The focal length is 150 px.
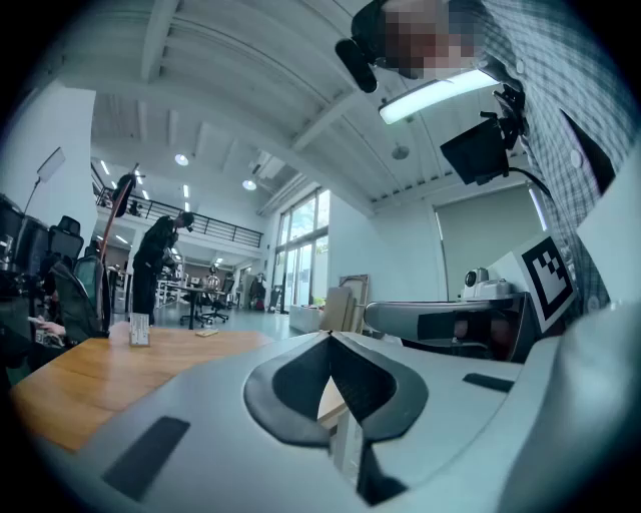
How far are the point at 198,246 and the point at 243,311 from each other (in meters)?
3.014

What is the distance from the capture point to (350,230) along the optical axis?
3.309m

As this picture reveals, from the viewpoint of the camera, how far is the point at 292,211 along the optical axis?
5.623m

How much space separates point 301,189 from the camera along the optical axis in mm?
4691

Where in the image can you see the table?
(90, 377)

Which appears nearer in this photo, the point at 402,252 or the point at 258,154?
the point at 402,252

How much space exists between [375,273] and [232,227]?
18.459ft

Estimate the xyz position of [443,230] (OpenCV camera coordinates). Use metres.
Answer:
(1.951, -0.441, 2.172)

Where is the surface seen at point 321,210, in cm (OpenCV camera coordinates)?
(-17.9, -140.9, 450.1)

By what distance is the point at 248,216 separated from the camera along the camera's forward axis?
5.951m

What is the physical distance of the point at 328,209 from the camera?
429.4 cm

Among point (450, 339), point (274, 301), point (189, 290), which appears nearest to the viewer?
point (450, 339)

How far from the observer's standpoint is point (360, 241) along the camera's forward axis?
3054 mm

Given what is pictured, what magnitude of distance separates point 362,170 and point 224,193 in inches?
217.32

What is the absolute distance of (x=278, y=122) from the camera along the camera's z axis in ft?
4.640

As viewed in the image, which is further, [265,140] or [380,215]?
[380,215]

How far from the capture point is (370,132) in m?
1.521

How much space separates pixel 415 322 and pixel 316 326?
3.063 m
